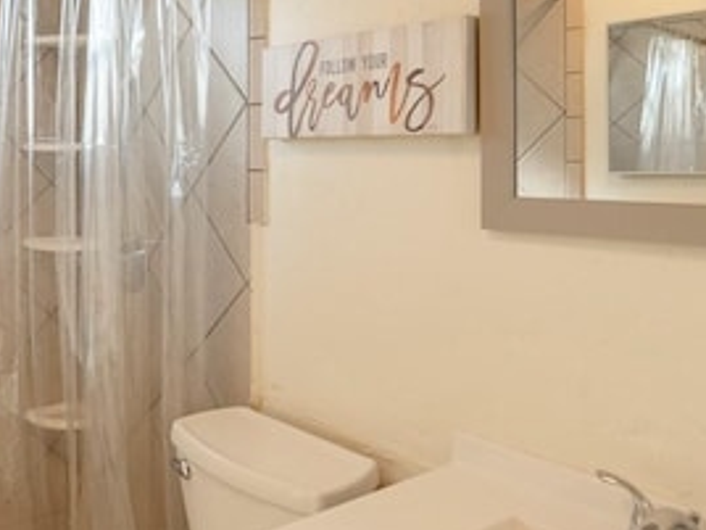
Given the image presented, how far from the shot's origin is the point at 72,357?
1.66 meters

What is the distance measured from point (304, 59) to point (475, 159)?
443 millimetres

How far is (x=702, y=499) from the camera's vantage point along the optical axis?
1.25m

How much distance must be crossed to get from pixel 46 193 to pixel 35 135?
15cm

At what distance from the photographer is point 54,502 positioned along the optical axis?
1.73 m

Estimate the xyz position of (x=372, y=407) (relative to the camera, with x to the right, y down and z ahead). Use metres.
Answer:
(0.02, 0.27, 1.60)

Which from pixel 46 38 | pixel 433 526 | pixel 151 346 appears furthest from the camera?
pixel 151 346

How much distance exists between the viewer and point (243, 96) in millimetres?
1782

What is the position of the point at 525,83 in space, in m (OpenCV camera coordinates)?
(0.27, -0.31, 1.31)

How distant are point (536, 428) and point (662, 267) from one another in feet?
1.10

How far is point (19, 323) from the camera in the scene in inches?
62.9

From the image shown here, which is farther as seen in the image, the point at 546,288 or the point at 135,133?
the point at 135,133

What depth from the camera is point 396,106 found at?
1.44 m

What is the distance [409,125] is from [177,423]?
2.59ft

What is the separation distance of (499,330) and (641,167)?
1.16 feet

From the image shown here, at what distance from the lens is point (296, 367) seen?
173 centimetres

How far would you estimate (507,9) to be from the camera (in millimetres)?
1306

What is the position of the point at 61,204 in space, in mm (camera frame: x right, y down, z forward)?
(-655, -129, 1610)

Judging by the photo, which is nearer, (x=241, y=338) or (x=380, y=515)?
(x=380, y=515)

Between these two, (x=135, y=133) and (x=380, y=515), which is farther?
(x=135, y=133)

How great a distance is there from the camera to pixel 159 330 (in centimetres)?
180

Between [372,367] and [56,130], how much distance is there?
837 millimetres

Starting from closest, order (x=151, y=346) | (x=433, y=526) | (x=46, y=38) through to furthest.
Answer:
(x=433, y=526)
(x=46, y=38)
(x=151, y=346)
